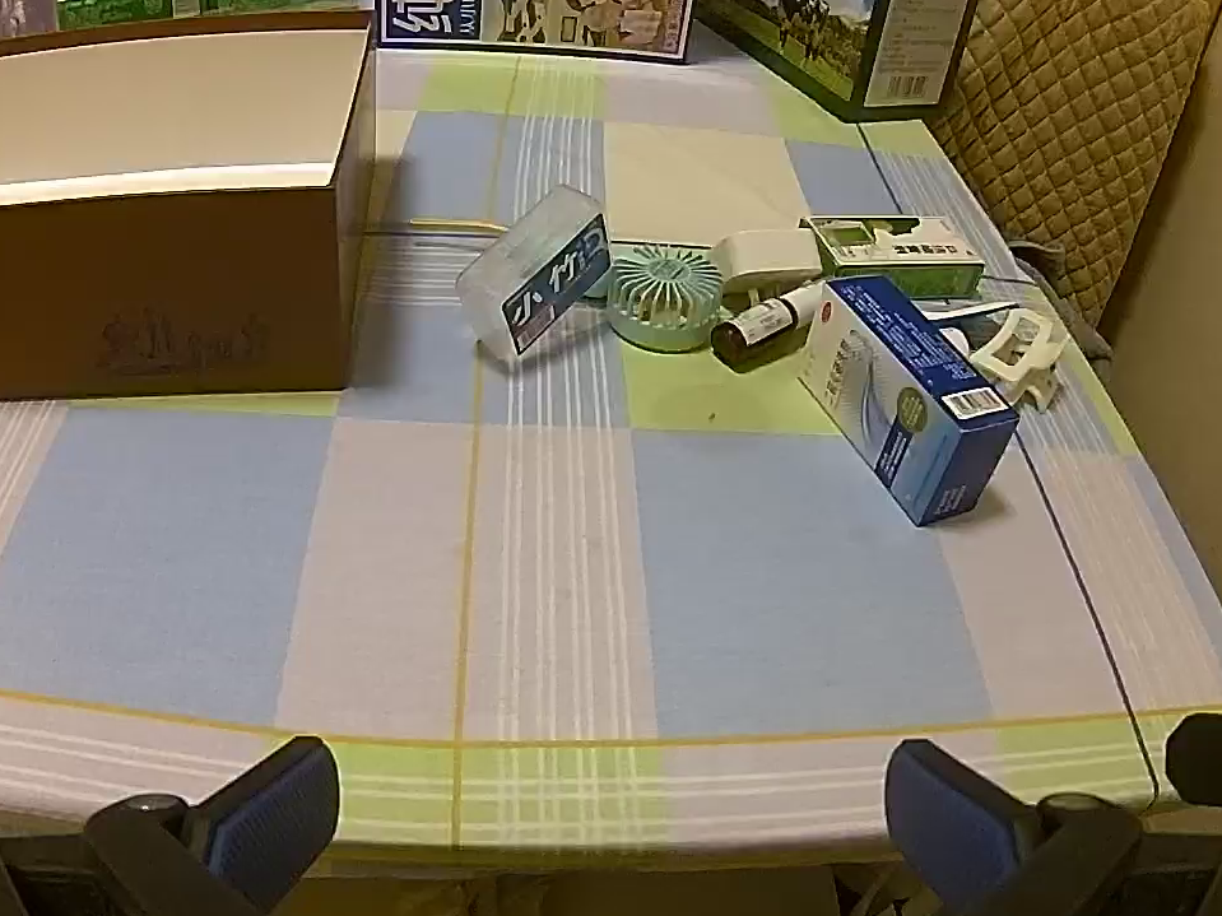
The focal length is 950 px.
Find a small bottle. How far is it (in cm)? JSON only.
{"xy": [747, 339], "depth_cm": 50.0}
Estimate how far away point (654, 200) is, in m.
0.625
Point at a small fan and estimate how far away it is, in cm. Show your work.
Pixel: (661, 287)
Edge pixels: (606, 295), (720, 300)
Span in pixels = √((720 - 606)² + (300 - 295)²) = 114 px
Real span ≈ 6.2 cm
Distance = focal length × real span / span in pixels = 950 × 6.2 / 114 = 51.7 cm
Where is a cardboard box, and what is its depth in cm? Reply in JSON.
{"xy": [66, 212], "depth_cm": 36.0}
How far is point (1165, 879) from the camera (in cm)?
7.8
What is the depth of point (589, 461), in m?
0.453
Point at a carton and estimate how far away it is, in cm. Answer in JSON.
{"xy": [888, 379], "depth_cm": 44.1}
